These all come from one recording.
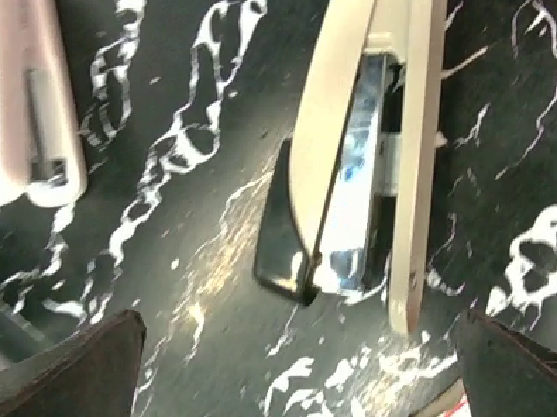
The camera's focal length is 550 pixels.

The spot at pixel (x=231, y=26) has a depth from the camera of 251 millimeters.
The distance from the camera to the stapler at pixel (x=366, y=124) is 211 millimeters.
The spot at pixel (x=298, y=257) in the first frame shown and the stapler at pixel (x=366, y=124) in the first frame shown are 57 millimeters apart.
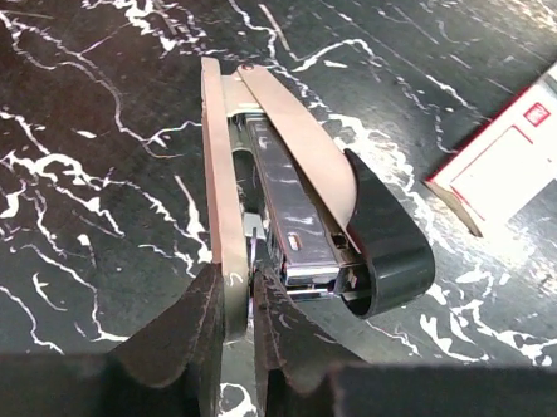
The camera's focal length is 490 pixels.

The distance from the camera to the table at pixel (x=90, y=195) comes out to 269 millimeters.
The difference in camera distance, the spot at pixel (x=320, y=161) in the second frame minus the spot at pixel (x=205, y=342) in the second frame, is 91 millimeters.
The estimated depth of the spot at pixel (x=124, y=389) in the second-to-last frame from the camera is 131 millimeters.
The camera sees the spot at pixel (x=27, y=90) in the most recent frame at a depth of 267 millimeters.
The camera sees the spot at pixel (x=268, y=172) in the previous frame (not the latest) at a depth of 249 millimeters.
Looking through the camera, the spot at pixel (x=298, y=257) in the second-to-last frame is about 219 millimeters away.
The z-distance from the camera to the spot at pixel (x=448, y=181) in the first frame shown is 226 millimeters.
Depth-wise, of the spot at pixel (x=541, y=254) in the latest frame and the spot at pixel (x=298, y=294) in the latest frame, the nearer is the spot at pixel (x=298, y=294) in the latest frame.
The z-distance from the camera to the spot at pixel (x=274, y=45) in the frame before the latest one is 246 millimeters.
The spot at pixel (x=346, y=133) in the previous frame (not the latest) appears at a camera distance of 213 millimeters.
